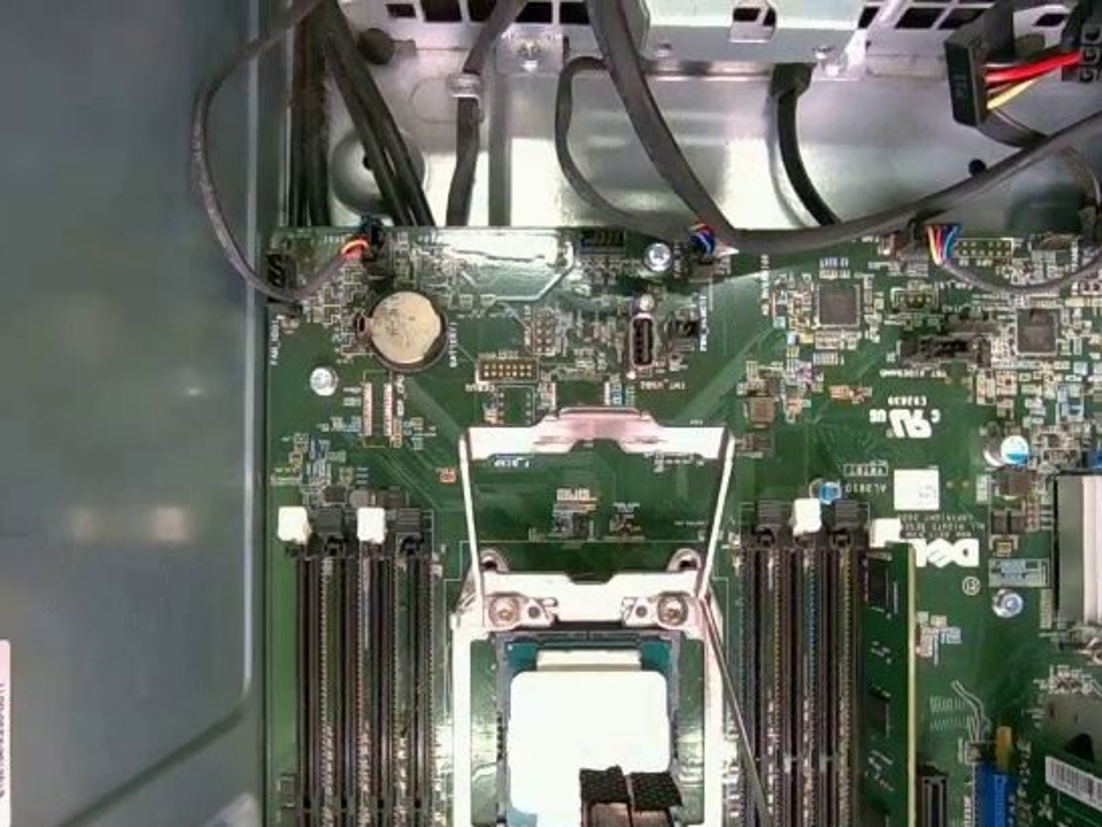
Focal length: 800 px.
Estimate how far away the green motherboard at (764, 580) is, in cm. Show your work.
True size ≈ 22.5 cm
Edges: (267, 580), (1058, 580)
Size in pixels = 1058 - 267 = 791 px
Distance from the camera = focal length * true size / size in pixels = 800 * 22.5 / 791 = 22.8 cm
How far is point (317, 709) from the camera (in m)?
0.22
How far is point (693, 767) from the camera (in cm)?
22.3
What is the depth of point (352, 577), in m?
0.22
